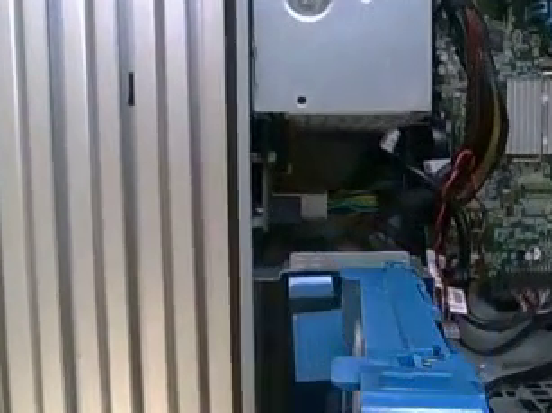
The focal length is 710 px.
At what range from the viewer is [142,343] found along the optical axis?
428 mm

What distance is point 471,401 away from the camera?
0.102m

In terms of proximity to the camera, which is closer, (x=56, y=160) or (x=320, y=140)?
(x=320, y=140)

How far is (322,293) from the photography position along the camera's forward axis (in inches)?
10.03

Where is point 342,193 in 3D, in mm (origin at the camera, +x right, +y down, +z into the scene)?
(32, -6, 329)

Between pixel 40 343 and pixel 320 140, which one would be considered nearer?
pixel 320 140

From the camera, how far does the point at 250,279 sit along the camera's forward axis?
0.246 meters

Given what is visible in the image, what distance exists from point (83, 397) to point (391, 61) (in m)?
0.292

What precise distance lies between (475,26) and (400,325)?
0.205 m

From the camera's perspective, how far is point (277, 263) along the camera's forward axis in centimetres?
26.3

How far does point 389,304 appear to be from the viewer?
0.564 ft

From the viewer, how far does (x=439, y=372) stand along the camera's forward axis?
117 millimetres

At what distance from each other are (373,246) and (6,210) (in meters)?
0.233

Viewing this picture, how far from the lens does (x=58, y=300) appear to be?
426 millimetres

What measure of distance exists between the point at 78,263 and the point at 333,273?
0.708 ft

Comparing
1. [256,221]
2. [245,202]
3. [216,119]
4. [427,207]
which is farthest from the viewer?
[216,119]

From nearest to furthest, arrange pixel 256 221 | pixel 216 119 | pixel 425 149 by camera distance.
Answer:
1. pixel 256 221
2. pixel 425 149
3. pixel 216 119

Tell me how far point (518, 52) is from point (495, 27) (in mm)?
19

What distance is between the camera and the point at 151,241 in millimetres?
422

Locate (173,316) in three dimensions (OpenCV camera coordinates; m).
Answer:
(-0.060, 0.066, 0.427)

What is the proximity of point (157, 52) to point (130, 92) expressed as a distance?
2.8 cm

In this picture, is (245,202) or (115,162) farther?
(115,162)

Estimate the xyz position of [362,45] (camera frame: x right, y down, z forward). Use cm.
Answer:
(3.0, -5.6, 24.5)
